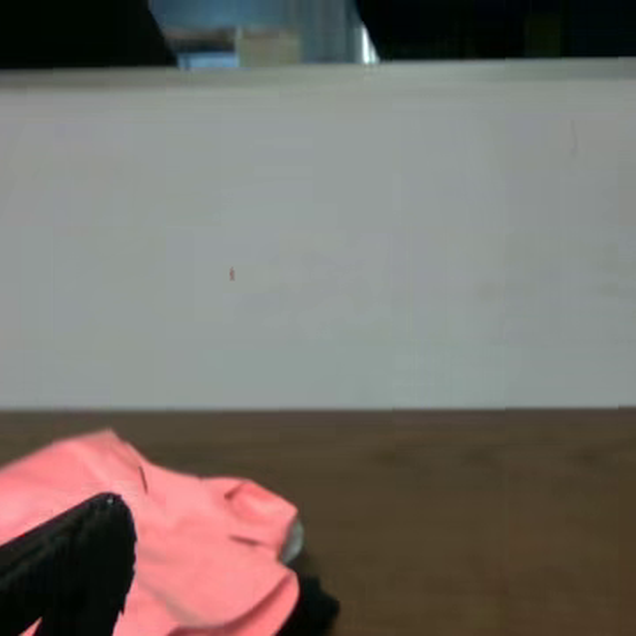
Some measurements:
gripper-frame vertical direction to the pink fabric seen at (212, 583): down
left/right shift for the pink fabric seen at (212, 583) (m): 0.092 to the left
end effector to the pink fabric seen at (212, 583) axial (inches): 5.0
